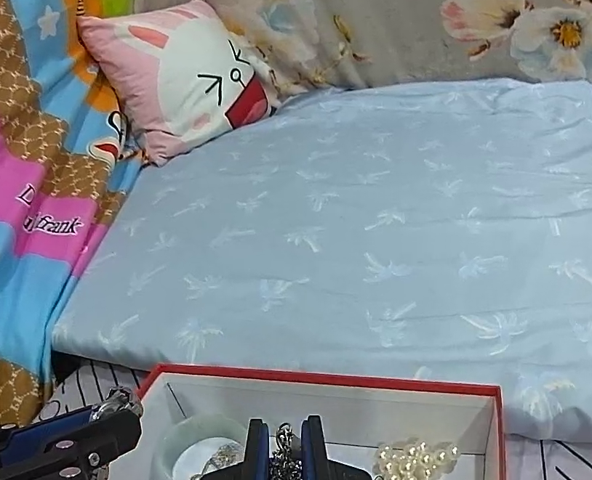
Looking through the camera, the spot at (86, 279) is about 48.9 centimeters away.
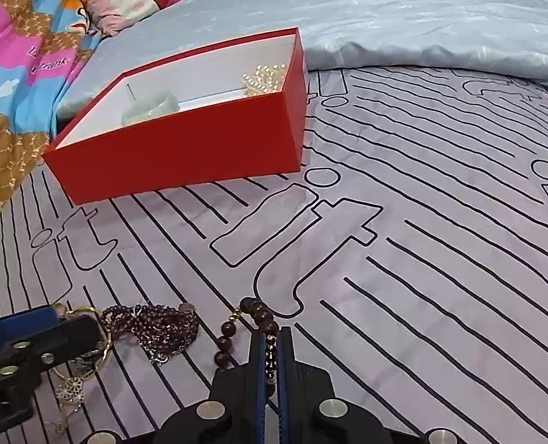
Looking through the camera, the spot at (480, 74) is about 32.9 centimeters away.
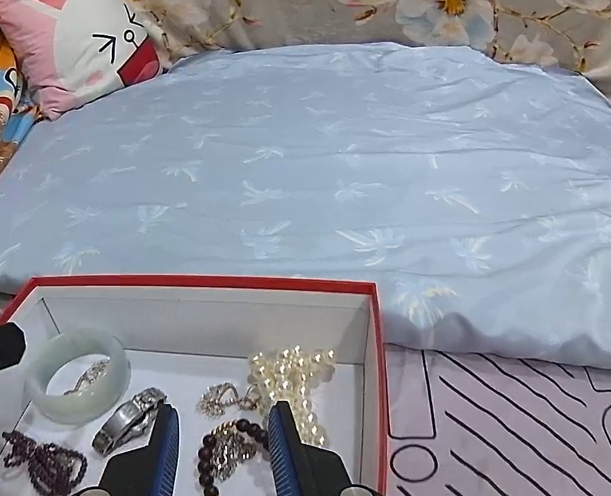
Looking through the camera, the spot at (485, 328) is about 25.3 centimeters away.
